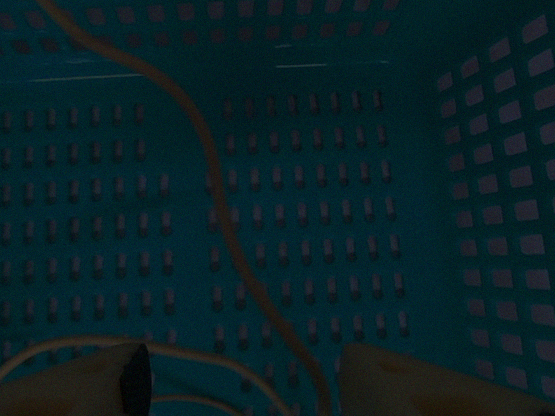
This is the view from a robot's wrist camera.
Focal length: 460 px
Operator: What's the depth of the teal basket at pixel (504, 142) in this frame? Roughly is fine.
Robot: The teal basket at pixel (504, 142) sits 6 inches from the camera.
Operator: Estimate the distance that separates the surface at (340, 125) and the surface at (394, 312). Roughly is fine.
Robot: distance from the surface at (340, 125) to the surface at (394, 312) is roughly 3 inches
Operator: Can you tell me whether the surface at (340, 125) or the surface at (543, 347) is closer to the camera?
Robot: In the comparison between the surface at (340, 125) and the surface at (543, 347), the closer to the camera is the surface at (543, 347).
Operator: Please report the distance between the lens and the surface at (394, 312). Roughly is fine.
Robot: The depth of the surface at (394, 312) is 7 inches.
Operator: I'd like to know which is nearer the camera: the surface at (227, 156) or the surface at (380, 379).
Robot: Of the surface at (380, 379) and the surface at (227, 156), the one nearer the lens is the surface at (380, 379).
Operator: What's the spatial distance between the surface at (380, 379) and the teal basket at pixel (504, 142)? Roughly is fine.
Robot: The estimated distance from the teal basket at pixel (504, 142) to the surface at (380, 379) is 4 inches.
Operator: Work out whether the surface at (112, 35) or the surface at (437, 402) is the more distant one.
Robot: Between the surface at (112, 35) and the surface at (437, 402), the greater distance from the camera belongs to the surface at (112, 35).
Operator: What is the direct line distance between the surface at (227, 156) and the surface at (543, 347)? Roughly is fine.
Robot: The straight-line distance between the surface at (227, 156) and the surface at (543, 347) is 5 inches.
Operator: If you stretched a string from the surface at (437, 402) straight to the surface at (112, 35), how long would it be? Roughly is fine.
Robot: The surface at (437, 402) and the surface at (112, 35) sit about 6 inches from each other.
